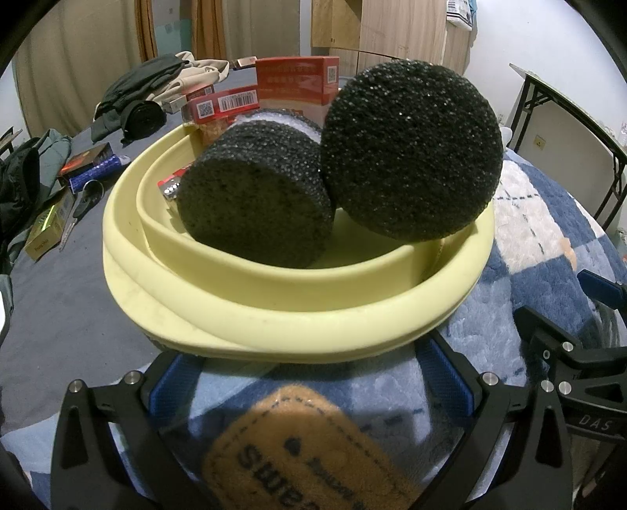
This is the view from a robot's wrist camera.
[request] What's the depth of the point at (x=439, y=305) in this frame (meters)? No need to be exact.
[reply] Roughly 0.07 meters.
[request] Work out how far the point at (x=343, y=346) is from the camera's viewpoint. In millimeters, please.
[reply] Depth: 61 millimeters.
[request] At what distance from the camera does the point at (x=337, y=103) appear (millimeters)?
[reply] The point at (x=337, y=103) sits about 64 millimeters away.
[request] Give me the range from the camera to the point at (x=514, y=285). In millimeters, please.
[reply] 100 millimeters or so.
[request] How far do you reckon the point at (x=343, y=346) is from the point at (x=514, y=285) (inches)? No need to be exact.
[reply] Around 5 inches.
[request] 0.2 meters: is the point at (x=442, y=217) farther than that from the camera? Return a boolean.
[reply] False
